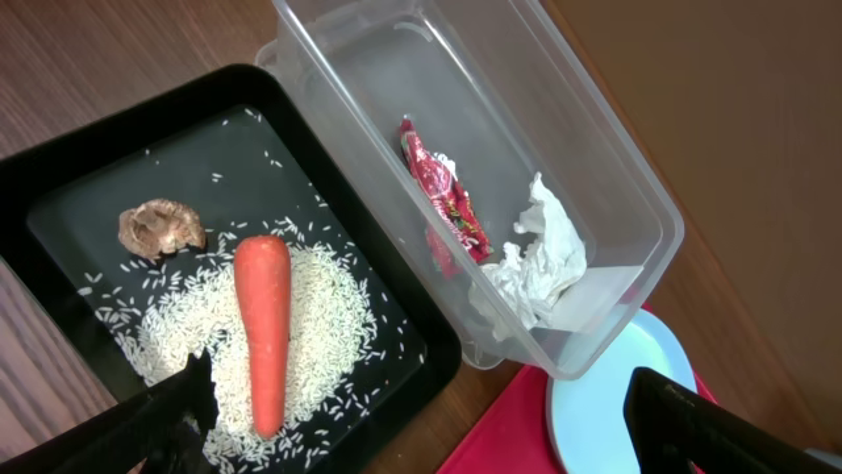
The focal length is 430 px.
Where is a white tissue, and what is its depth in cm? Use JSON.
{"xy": [530, 277], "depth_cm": 33.3}
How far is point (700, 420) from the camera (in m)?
0.07
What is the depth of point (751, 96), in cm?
40.0
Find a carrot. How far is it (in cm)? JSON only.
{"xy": [261, 257], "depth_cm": 27.5}
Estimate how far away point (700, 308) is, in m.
0.49
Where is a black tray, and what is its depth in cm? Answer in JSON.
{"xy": [88, 175], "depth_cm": 27.7}
